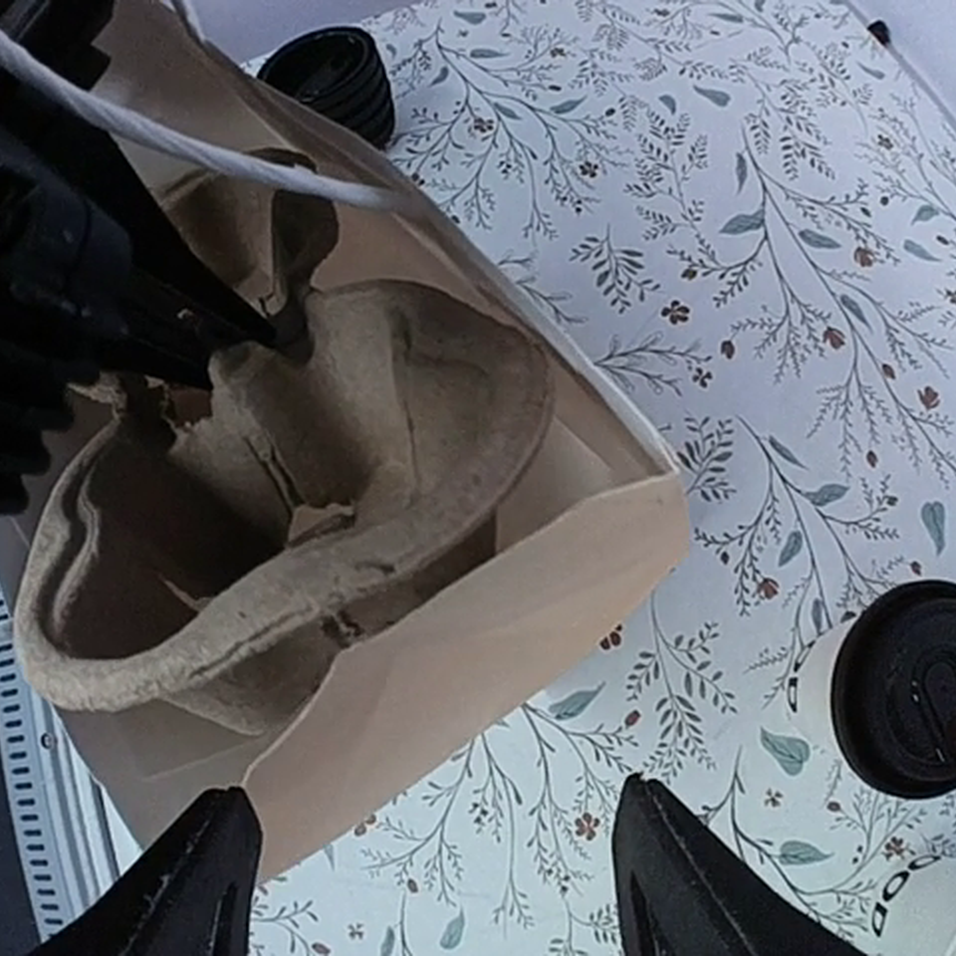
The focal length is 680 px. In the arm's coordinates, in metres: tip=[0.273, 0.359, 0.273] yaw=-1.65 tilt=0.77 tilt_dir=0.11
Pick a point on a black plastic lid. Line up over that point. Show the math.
Black plastic lid: at (925, 672)
Spot straight below the gripper: (518, 724)
Offset right in the image: about 0.166 m
Offset up in the image: about 0.009 m
Image right, in the arm's axes = (cos(yaw), sin(yaw)) = (cos(-1.65), sin(-1.65)) = (-0.079, -0.997)
Image up, in the arm's axes = (-sin(yaw), cos(yaw)) = (0.997, -0.079)
Move = offset right * image right + offset up * image up = 0.166 * (-0.079, -0.997) + 0.009 * (0.997, -0.079) = (-0.004, -0.166) m
New position = tip + move = (0.273, 0.359) + (-0.004, -0.166) = (0.269, 0.193) m
Distance to move = sqrt((-0.004)^2 + (-0.166)^2) = 0.166 m
Already lined up (within 0.02 m)? 0.166 >= 0.02, so no
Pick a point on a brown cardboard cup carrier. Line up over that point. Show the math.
Brown cardboard cup carrier: at (291, 578)
Spot straight below the gripper: (518, 724)
Offset right in the image: about -0.013 m
Offset up in the image: about 0.035 m
Image right, in the arm's axes = (cos(yaw), sin(yaw)) = (cos(-1.65), sin(-1.65)) = (-0.079, -0.997)
Image up, in the arm's axes = (-sin(yaw), cos(yaw)) = (0.997, -0.079)
Move = offset right * image right + offset up * image up = -0.013 * (-0.079, -0.997) + 0.035 * (0.997, -0.079) = (0.036, 0.010) m
New position = tip + move = (0.273, 0.359) + (0.036, 0.010) = (0.309, 0.369) m
Distance to move = sqrt(0.036^2 + 0.010^2) = 0.037 m
Already lined up (within 0.02 m)? 0.037 >= 0.02, so no
